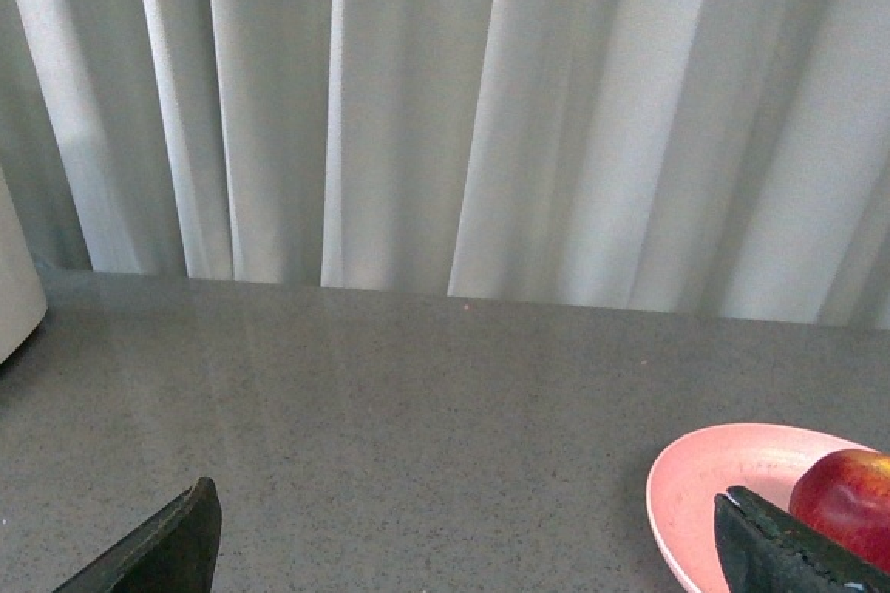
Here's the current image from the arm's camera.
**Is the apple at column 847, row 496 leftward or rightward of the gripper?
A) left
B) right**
B)

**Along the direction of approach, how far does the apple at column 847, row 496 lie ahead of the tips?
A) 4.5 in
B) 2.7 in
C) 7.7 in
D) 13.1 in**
C)

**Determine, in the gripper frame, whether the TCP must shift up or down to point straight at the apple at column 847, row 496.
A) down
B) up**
A)

